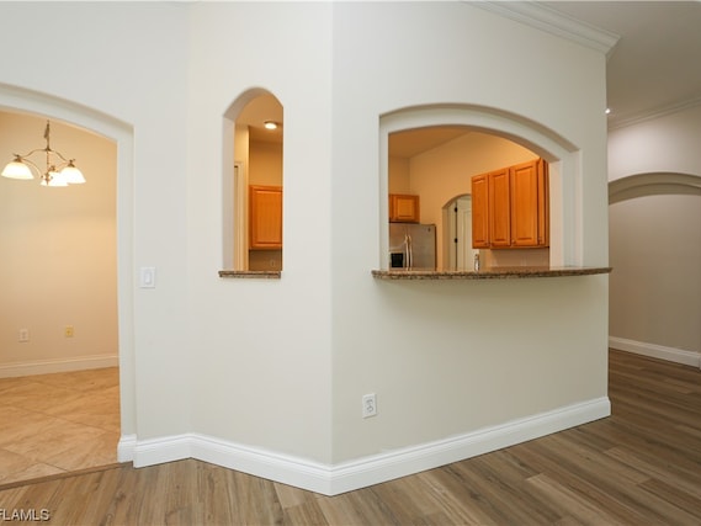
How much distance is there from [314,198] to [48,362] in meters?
4.13

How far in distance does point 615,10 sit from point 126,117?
3380mm

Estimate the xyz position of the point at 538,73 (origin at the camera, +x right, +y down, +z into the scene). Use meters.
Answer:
(1.36, -1.37, 2.65)

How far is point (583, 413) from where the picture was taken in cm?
280

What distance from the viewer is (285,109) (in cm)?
215

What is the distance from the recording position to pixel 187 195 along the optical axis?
8.02 feet

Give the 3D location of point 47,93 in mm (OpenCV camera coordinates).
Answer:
(-1749, -982, 2212)

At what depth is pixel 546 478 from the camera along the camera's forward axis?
2.11m

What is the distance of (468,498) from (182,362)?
1.87 m

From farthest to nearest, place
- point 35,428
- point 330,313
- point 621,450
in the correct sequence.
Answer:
point 35,428 > point 621,450 > point 330,313

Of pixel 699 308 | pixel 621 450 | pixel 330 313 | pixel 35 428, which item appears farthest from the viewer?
pixel 699 308

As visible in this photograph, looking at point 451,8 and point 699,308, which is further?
point 699,308

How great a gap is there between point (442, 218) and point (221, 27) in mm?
4127

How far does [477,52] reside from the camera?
2.42 metres

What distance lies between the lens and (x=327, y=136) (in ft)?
6.64

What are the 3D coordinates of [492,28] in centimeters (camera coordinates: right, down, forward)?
(95, -157, 247)

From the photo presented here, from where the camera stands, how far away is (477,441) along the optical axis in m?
2.39

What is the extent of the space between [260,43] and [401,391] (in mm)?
2220

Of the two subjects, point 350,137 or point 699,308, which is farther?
point 699,308

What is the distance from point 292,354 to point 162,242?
1.12 meters

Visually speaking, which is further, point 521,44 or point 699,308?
point 699,308

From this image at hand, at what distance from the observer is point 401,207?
5.95 meters

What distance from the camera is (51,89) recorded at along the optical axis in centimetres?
221
